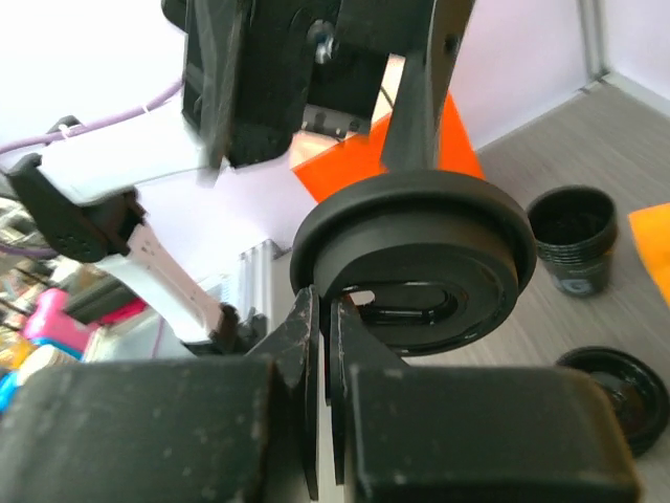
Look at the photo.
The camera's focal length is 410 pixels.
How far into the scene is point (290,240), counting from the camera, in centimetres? The depth is 94.7 centimetres.
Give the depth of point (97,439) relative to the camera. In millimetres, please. About 30 millimetres.
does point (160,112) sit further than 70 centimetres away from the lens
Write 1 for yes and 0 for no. 0
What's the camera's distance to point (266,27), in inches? Looks like 7.5 inches.
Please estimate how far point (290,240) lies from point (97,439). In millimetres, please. It comes to 922 millimetres.
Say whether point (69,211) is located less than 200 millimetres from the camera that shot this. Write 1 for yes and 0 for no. 0
